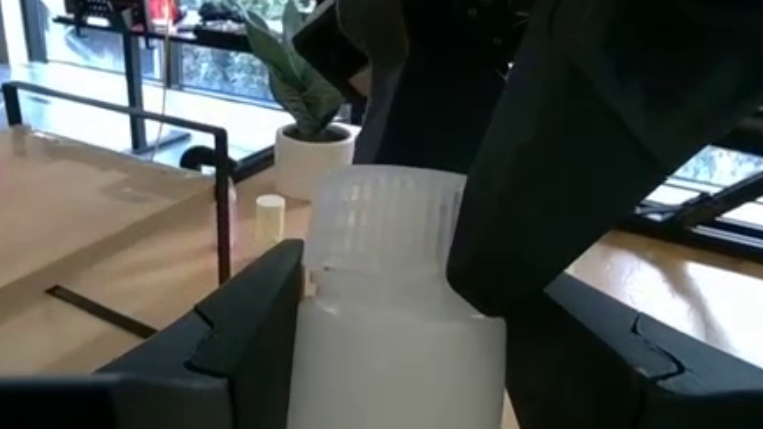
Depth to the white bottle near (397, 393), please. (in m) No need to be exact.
0.08

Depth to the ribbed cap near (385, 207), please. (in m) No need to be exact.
0.09

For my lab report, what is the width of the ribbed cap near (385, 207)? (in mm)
17

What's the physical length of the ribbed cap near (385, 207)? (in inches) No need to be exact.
1

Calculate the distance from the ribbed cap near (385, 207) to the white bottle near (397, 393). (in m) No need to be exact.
0.03

